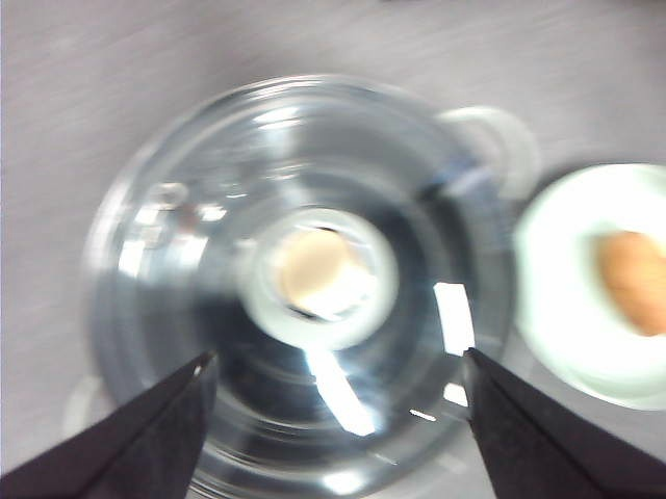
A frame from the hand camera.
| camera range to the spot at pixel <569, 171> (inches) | 17.4 |
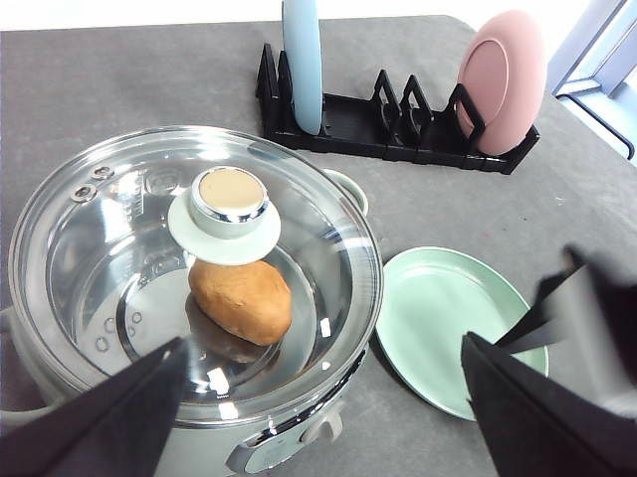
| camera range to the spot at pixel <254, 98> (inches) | 26.5 |
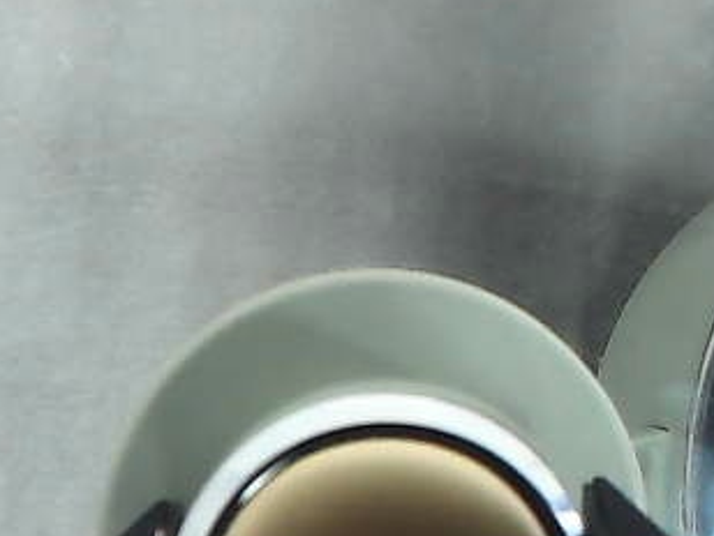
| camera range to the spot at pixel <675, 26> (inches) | 16.5 |
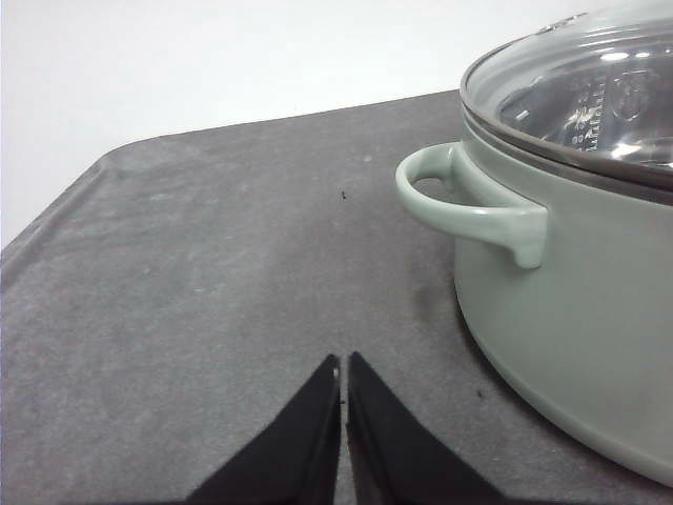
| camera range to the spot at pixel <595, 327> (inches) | 6.6 |
